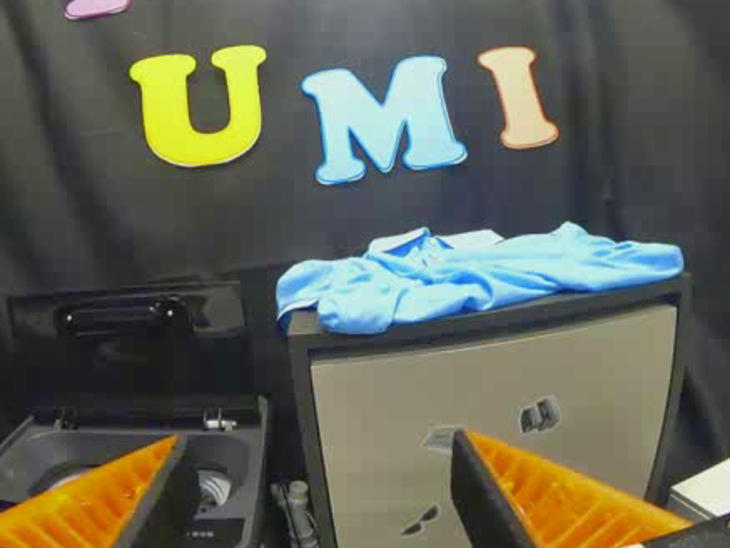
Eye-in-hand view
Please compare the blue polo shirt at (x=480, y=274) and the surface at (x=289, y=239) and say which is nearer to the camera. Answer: blue polo shirt at (x=480, y=274)
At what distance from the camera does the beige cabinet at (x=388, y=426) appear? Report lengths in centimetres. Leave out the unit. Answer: 50.4
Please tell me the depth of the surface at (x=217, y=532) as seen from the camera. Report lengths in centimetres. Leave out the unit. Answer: 52.1
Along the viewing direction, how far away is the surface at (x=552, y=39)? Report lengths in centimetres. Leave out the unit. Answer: 128.5
